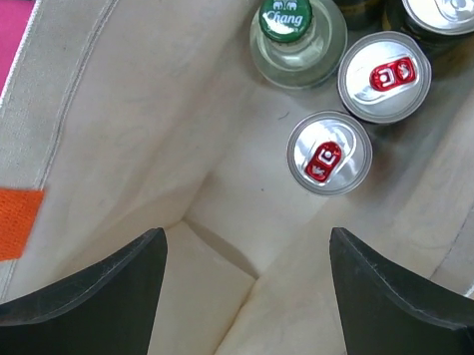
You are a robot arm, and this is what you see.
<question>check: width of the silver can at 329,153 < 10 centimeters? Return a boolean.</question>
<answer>True</answer>
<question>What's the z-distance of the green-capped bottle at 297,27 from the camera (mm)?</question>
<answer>195 millimeters</answer>
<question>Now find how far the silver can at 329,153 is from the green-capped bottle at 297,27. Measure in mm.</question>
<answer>76 millimeters</answer>
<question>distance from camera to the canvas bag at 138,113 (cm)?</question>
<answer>21.3 centimeters</answer>
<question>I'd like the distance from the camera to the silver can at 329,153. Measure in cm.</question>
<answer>23.6 centimeters</answer>
